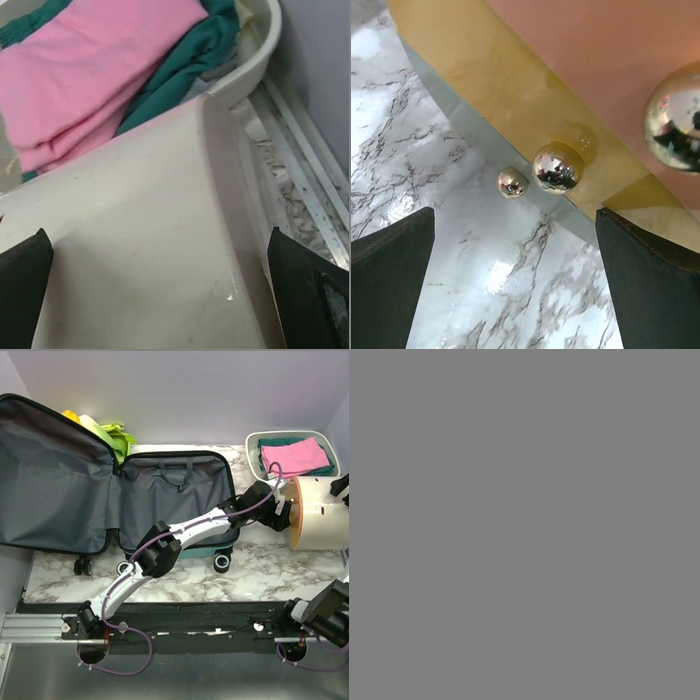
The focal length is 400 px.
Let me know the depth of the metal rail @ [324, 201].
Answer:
Roughly 15.3 inches
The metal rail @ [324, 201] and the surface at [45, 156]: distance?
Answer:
Roughly 10.7 inches
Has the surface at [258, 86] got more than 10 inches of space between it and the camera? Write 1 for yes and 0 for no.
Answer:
1
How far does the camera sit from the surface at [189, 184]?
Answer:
Roughly 5.8 inches
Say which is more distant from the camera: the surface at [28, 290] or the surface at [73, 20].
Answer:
The surface at [73, 20]
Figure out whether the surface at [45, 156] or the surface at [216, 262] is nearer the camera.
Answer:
The surface at [216, 262]
